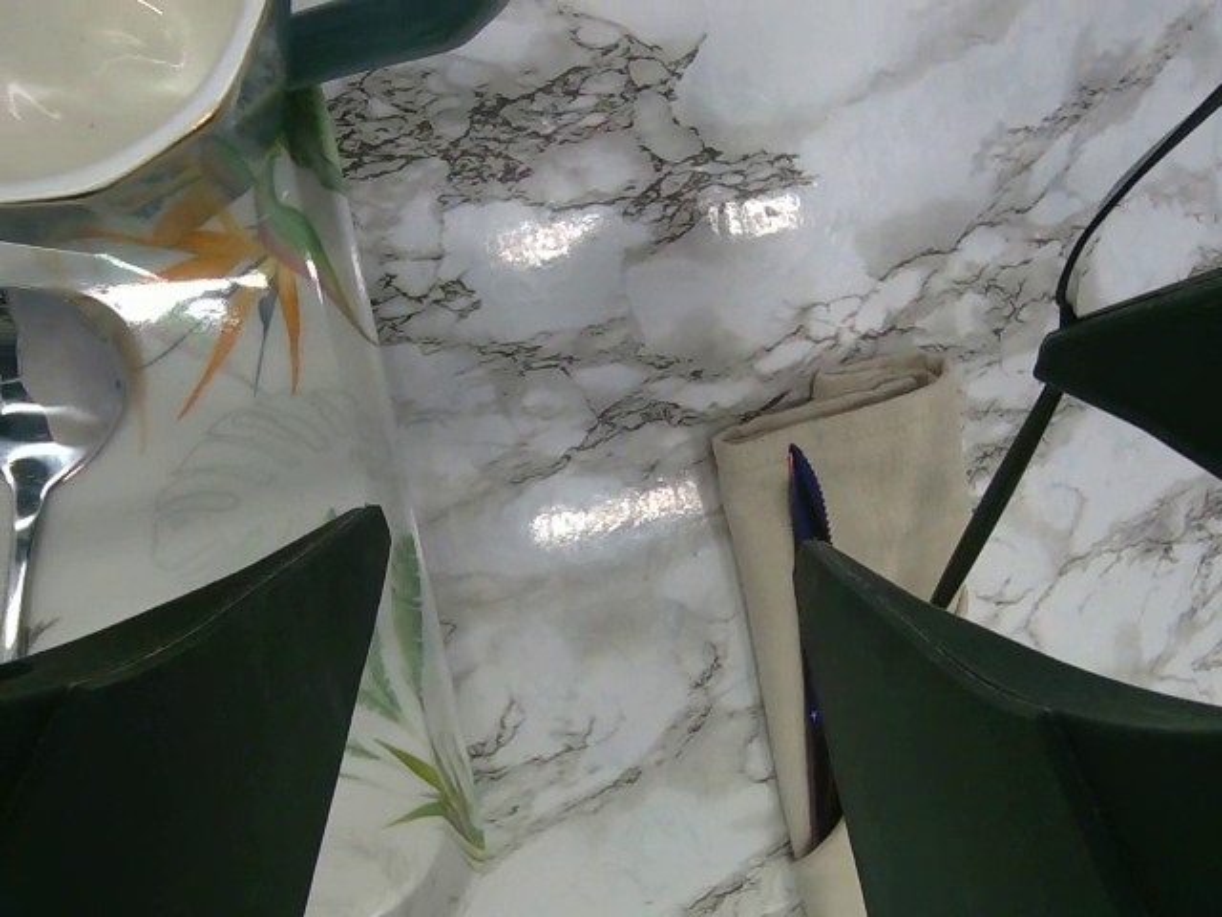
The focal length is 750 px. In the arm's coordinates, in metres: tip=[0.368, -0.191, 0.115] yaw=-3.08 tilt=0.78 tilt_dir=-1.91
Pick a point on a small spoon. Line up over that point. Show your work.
Small spoon: pixel (62, 371)
Spot straight below the gripper: (488, 480)
Error right in the image ≈ -0.105 m
Error up in the image ≈ 0.038 m
Image right, in the arm's axes = (cos(yaw), sin(yaw)) = (cos(-3.08), sin(-3.08)) = (-0.998, -0.062)
Image up, in the arm's axes = (-sin(yaw), cos(yaw)) = (0.062, -0.998)
Move = error right * image right + error up * image up = -0.105 * (-0.998, -0.062) + 0.038 * (0.062, -0.998) = (0.107, -0.031) m
New position = tip + move = (0.368, -0.191) + (0.107, -0.031) = (0.475, -0.222) m
Distance to move = sqrt(0.107^2 + (-0.031)^2) = 0.111 m
Lined up before the move (within 0.02 m)? 0.111 >= 0.02, so no
